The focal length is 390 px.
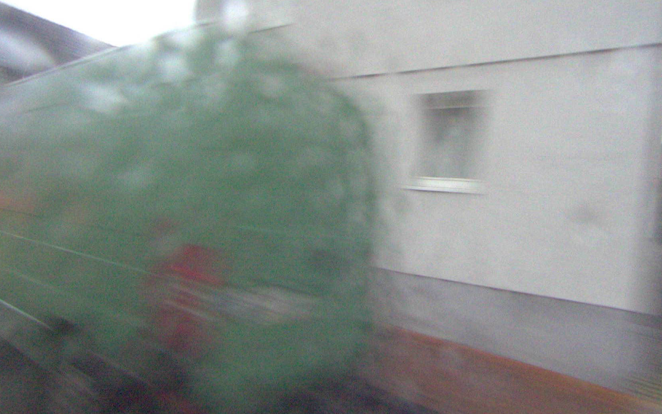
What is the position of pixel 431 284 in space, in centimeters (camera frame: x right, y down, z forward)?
(132, 98, 510)

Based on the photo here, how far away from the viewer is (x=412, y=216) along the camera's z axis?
529cm

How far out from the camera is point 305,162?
2.38m

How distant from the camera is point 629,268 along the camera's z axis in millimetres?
3912

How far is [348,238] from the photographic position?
2.71 metres

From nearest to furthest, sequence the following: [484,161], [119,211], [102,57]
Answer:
1. [119,211]
2. [102,57]
3. [484,161]

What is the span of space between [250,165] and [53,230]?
4.45ft

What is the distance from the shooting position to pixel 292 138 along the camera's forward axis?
2312 mm

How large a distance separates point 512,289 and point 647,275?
1.30 metres

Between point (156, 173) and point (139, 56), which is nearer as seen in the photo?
point (156, 173)

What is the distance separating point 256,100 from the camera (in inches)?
83.5

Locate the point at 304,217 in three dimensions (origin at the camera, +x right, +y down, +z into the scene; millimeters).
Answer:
(-161, 62, 2397)

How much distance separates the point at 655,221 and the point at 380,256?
9.79ft

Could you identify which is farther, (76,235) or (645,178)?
(645,178)

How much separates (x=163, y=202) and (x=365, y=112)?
1.66m

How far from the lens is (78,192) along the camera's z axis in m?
2.35

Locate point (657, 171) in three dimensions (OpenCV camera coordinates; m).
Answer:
(3.30, -0.35, 3.85)

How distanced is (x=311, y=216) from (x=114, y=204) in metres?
1.05

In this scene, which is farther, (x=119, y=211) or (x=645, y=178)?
(x=645, y=178)

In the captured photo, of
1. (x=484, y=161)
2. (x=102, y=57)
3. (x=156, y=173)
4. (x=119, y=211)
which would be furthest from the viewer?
(x=484, y=161)

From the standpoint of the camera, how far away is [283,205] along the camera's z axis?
2236 millimetres

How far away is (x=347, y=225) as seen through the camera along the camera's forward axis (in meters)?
2.70

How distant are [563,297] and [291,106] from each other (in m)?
3.69
